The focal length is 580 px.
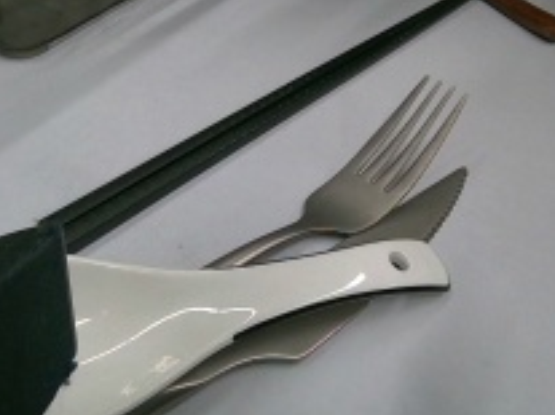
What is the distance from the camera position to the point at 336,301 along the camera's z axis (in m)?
0.145

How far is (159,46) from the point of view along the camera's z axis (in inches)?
9.15

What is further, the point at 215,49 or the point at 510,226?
the point at 215,49

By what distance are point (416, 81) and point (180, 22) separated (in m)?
0.101

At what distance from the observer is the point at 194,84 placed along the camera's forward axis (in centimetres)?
21.9

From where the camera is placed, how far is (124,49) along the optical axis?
22.9 centimetres

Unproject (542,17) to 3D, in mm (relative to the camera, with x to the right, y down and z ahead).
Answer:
(125, -90, 268)

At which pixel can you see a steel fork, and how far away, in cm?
[379, 172], 19.3 cm

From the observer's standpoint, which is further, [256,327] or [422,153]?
[422,153]

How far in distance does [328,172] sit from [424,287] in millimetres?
55

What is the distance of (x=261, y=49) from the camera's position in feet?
0.783

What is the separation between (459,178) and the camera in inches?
7.76

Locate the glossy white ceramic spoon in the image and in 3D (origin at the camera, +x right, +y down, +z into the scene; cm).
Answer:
[231,309], at (-1.0, 2.3, 13.5)

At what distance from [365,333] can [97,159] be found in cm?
10.1

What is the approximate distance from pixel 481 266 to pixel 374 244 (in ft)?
0.135

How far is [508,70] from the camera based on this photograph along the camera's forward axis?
24.6cm

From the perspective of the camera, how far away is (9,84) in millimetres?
209

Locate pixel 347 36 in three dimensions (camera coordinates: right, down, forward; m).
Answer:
(0.031, -0.074, 0.251)

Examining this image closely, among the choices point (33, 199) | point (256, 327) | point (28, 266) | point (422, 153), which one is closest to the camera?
point (28, 266)
